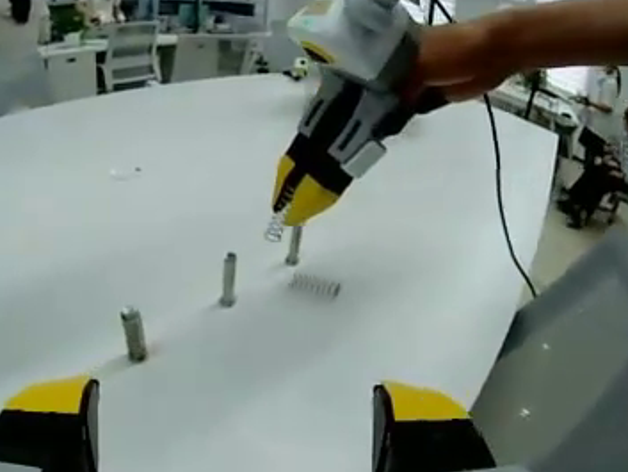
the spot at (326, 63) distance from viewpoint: 24cm
